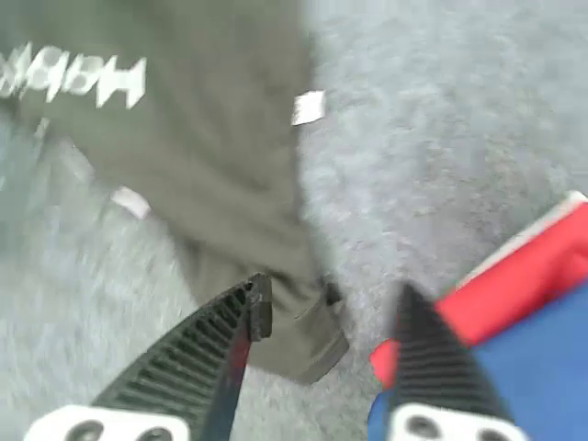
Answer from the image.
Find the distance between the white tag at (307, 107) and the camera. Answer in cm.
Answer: 24.2 centimetres
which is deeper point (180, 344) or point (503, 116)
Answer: point (503, 116)
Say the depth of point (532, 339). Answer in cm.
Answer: 20.4 centimetres
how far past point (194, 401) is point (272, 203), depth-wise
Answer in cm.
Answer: 17.0 centimetres
